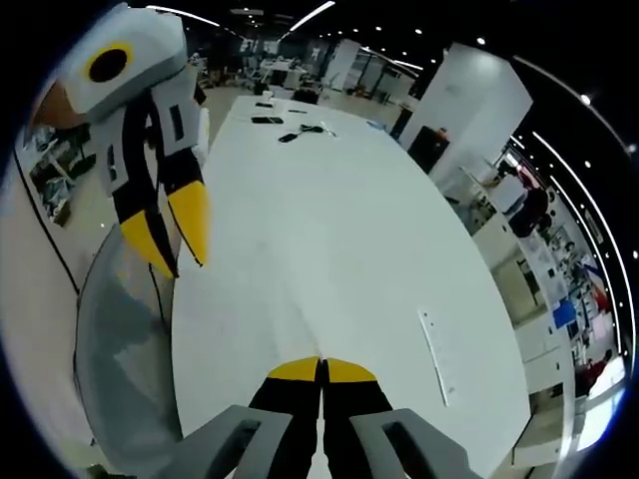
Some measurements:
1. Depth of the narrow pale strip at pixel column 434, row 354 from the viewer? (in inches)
I'd estimate 17.6 inches.
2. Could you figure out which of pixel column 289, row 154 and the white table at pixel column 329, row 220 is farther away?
Pixel column 289, row 154 sits farther back.
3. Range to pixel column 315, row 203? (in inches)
Maybe 24.4 inches.
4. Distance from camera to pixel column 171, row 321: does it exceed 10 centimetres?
yes
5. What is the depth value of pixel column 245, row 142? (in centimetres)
Close to 72.1 centimetres.
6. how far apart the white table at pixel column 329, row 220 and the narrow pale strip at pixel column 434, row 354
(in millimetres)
roughly 472 millimetres
